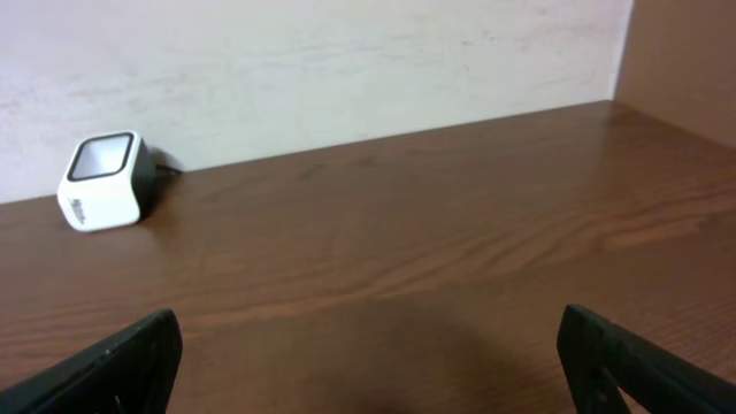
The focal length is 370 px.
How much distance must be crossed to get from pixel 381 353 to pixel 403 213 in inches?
7.11

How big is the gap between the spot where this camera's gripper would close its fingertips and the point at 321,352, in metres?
0.203

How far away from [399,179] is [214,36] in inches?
12.09

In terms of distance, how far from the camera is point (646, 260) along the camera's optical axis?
0.318 metres

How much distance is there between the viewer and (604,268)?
12.46 inches

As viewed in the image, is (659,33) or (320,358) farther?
(659,33)

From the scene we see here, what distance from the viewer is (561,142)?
51.7 centimetres

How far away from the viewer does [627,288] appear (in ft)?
0.971

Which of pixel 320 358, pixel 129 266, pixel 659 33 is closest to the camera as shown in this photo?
pixel 320 358

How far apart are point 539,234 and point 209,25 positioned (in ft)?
1.535

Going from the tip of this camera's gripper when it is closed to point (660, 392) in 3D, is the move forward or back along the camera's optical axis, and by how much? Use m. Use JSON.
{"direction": "back", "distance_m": 0.032}

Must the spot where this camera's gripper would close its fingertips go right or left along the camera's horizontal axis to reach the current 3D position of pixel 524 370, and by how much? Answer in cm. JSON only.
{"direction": "right", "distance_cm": 10.8}

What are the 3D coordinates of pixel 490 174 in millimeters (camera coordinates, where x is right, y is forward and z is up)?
(158, 468, 39)

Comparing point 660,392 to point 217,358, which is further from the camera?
point 217,358

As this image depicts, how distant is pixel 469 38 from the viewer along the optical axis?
0.538 m

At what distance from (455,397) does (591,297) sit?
0.463 ft

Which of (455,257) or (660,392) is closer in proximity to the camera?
(660,392)

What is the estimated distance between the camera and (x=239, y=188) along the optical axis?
20.34 inches

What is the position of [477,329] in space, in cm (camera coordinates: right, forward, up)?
(8.5, 28.1, -9.4)

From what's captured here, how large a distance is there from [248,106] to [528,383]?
1.579 feet

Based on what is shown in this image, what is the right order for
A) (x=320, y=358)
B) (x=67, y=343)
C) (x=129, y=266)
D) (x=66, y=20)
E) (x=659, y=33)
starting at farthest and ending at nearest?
(x=659, y=33) → (x=66, y=20) → (x=129, y=266) → (x=67, y=343) → (x=320, y=358)

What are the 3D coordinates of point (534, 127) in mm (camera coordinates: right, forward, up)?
(259, 567, 120)

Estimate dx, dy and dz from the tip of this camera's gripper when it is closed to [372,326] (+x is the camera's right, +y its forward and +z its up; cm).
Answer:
(0.6, 20.1, -6.1)

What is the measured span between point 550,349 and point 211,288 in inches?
11.53

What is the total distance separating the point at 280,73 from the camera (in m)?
0.522

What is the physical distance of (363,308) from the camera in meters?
0.312

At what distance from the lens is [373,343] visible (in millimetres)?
282
